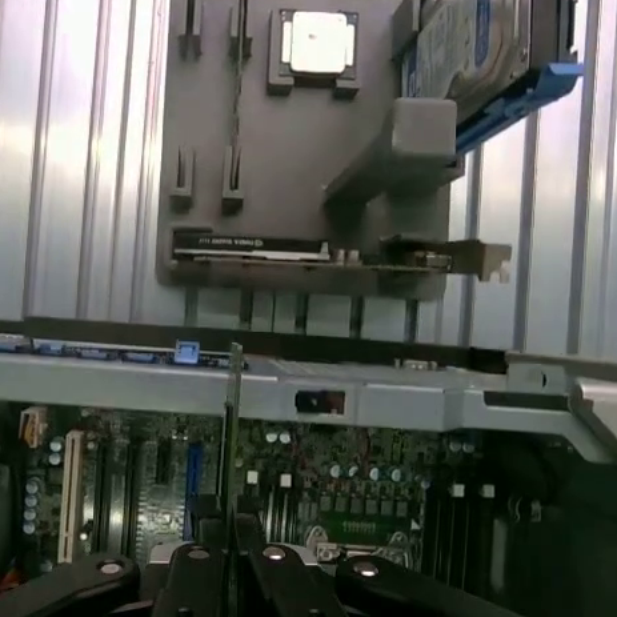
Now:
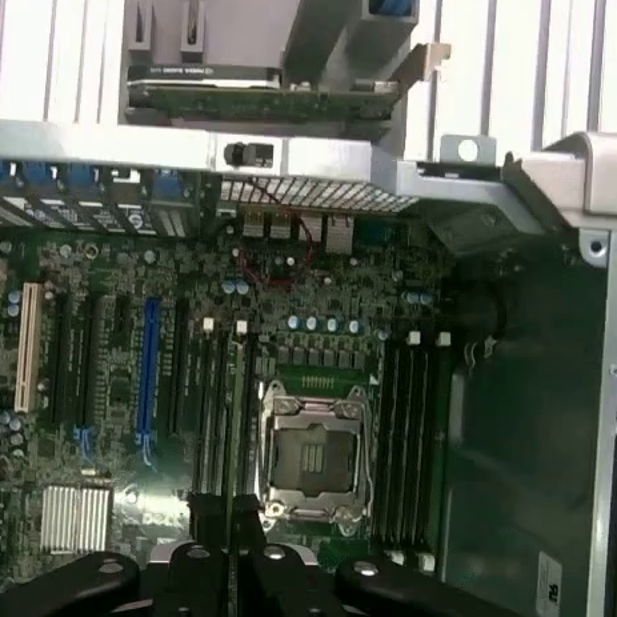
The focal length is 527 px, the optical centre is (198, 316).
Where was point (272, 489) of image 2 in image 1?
out of view
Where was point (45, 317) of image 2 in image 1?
[87, 464]
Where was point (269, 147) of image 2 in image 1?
[341, 394]
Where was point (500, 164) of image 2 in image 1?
[568, 394]
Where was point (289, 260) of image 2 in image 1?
hidden
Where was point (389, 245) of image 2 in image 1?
hidden
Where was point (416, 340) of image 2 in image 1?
[460, 493]
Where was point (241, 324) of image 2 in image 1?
[285, 478]
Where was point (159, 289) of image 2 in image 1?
[200, 435]
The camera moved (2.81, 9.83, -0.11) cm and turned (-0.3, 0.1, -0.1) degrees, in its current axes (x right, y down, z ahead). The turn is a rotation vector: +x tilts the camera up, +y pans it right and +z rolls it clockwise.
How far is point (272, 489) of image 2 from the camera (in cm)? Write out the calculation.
Match in image 1: out of view, so can't triangulate
Depth ≈ 35.6 cm
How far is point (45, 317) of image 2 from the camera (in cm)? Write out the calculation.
Match in image 1: (87, 464)
Lens distortion: small
Without the rotation = (87, 464) rotated by (0.3, -0.1, 0.1) degrees = (86, 461)
Parallax in y = 461 − 317 = 144 px
Pixels from centre = 461 − 316 = 145 px
Depth = (focal length × move down − pixels from centre × move ahead) ÷ parallax = (527 × 9.83 − 145 × (-0.11)) ÷ 144 = (5180.41 − (-15.95)) ÷ 144 = 5196.36 ÷ 144 = 36.1 cm
